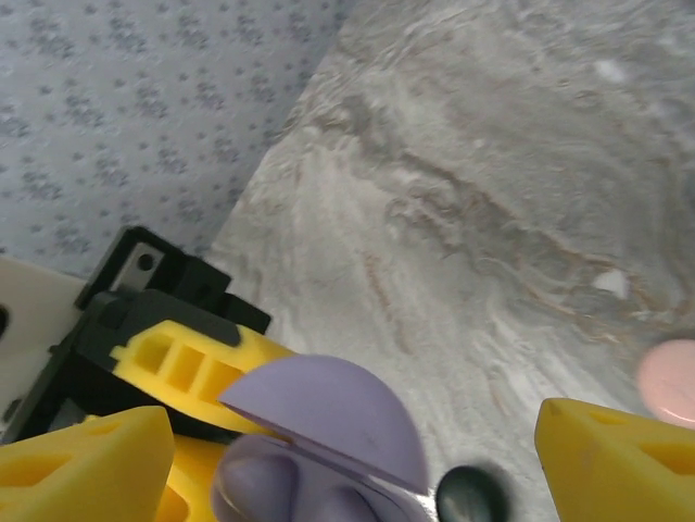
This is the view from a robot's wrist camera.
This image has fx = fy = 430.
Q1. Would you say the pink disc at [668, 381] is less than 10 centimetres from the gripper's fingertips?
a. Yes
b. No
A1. b

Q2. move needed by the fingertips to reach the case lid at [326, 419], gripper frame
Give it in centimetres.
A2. left by 0.5 centimetres, up by 1.7 centimetres, back by 1.5 centimetres

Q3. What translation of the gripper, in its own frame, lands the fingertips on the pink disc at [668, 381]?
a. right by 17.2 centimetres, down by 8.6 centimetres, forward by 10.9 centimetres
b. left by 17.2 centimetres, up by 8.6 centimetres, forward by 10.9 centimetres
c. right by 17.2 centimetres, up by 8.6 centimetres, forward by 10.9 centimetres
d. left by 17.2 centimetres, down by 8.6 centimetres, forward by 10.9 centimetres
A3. a

